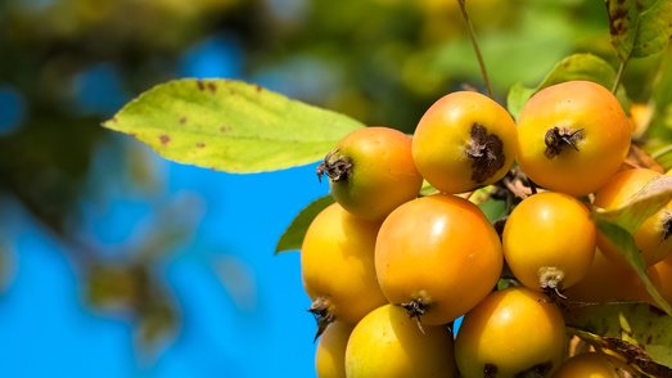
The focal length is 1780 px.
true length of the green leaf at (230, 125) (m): 0.055
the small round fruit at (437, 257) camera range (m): 0.333
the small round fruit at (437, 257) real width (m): 0.024
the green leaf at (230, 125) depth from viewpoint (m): 0.388
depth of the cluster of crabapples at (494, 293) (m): 0.348
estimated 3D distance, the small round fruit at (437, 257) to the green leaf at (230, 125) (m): 0.079
